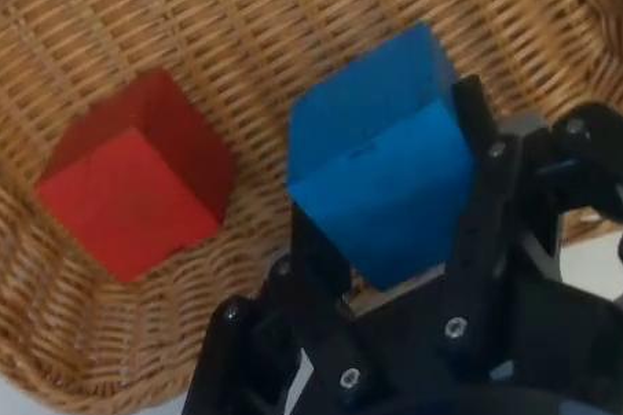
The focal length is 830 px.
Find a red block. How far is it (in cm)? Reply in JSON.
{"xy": [138, 177], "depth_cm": 28.7}
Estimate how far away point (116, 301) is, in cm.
38.3
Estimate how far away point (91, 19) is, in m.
0.312
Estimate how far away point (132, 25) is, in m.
0.312
